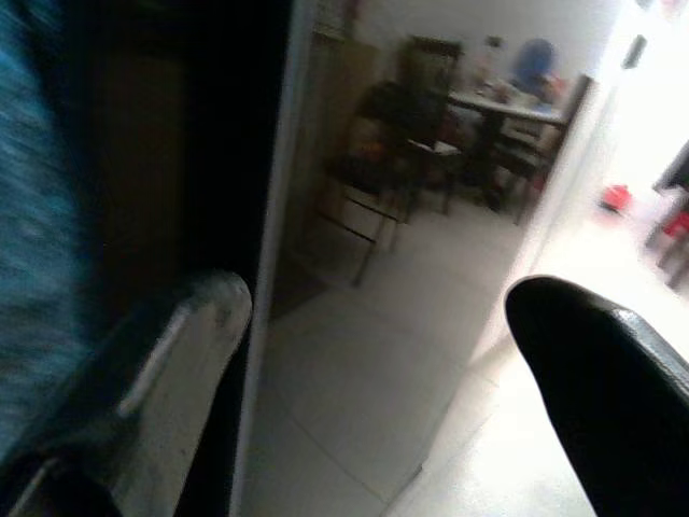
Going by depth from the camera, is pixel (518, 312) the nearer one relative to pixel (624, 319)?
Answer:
No.
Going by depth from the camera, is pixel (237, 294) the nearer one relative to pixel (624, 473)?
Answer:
No.
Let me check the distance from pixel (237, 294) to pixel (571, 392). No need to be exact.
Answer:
Around 0.07 m, point to point.
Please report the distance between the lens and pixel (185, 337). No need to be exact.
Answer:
Estimated at 0.07 m.
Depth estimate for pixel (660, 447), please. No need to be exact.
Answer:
It's 0.06 m away.
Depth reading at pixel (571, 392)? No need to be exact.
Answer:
Around 0.08 m.
